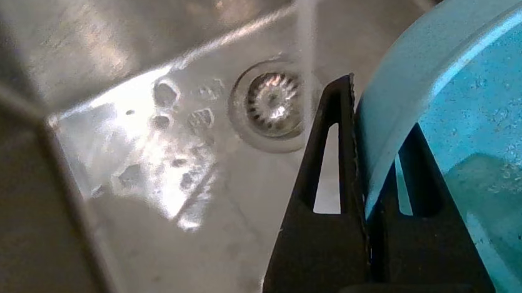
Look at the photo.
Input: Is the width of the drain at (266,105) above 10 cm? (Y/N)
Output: N
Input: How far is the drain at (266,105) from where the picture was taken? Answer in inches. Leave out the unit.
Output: 18.3
